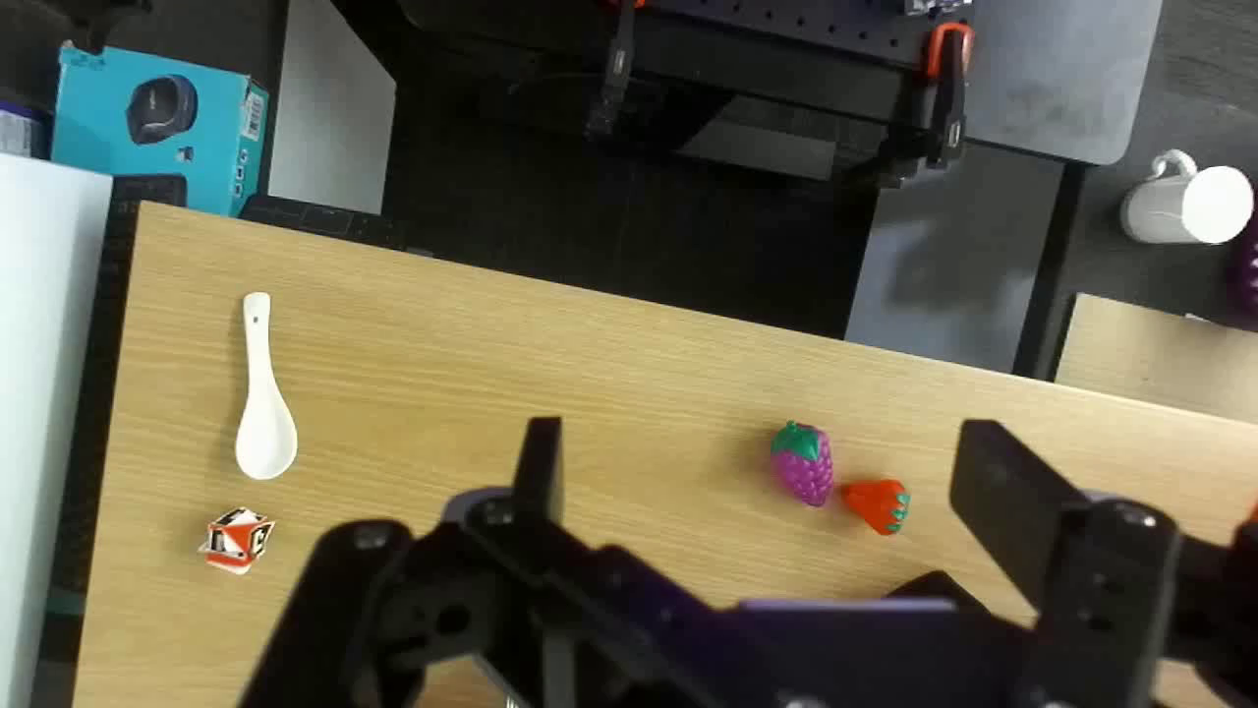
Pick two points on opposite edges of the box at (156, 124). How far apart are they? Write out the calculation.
True size ~ 10.3 cm
Edges: (146, 174), (171, 60)
Size in the image = sqrt((171 - 146)**2 + (174 - 60)**2) = 117 px
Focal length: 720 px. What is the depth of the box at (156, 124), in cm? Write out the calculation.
Distance from the camera = focal length * true size / size in the image = 720 * 10.3 / 117 = 63.4 cm
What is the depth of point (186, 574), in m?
0.566
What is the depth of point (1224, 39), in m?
1.356
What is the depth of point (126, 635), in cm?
56.7
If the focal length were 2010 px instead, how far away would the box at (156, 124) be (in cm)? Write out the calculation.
Distance from the camera = focal length * true size / size in the image = 2010 * 10.3 / 117 = 176.9 cm
